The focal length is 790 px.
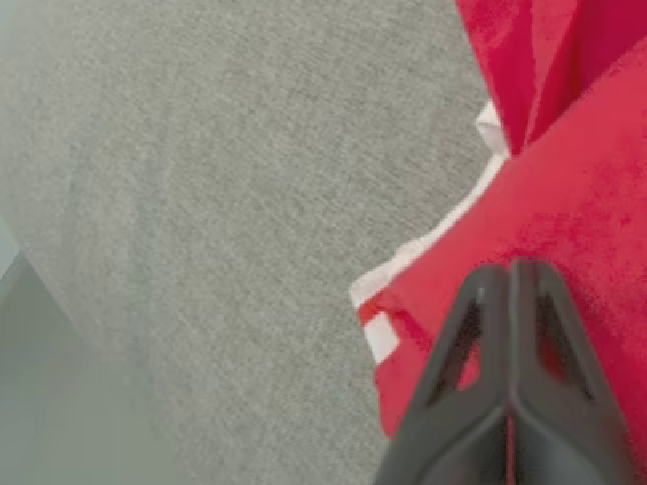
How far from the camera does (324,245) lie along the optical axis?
0.659ft

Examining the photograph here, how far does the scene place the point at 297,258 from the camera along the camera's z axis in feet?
0.680

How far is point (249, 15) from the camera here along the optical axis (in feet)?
0.848

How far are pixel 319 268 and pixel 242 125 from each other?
6.4 cm

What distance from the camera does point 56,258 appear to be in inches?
12.19

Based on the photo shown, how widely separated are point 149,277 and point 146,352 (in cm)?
2.4

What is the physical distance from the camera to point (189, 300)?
0.783 ft

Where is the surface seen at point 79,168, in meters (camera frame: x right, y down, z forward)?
(-0.088, -0.028, 0.314)

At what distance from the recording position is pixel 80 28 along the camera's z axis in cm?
35.5

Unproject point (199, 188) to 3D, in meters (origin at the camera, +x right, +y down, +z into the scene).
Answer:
(-0.036, -0.017, 0.250)

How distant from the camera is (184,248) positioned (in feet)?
0.811

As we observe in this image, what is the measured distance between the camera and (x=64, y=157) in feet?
1.071

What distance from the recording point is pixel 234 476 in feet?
0.667

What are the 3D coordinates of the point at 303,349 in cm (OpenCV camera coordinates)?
(-0.4, 2.6, 19.6)
